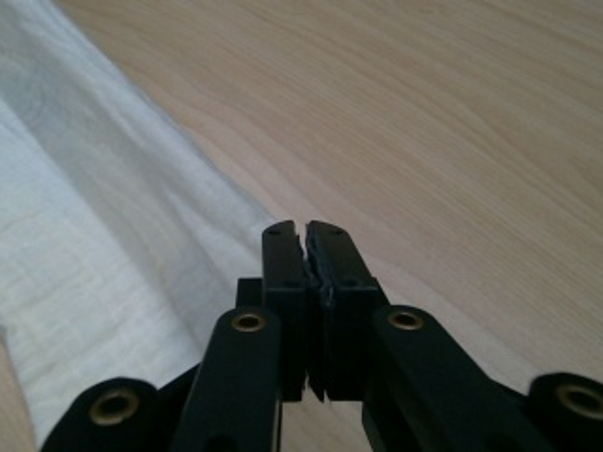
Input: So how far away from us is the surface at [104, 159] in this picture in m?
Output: 0.197
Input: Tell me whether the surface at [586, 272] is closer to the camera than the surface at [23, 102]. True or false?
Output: true
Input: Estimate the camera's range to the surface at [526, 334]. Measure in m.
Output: 0.164
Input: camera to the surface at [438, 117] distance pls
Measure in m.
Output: 0.229
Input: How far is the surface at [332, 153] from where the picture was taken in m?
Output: 0.211
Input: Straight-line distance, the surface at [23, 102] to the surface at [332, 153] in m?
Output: 0.177
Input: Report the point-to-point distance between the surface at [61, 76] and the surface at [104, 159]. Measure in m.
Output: 0.066
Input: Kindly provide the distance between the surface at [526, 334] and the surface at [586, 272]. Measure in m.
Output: 0.043
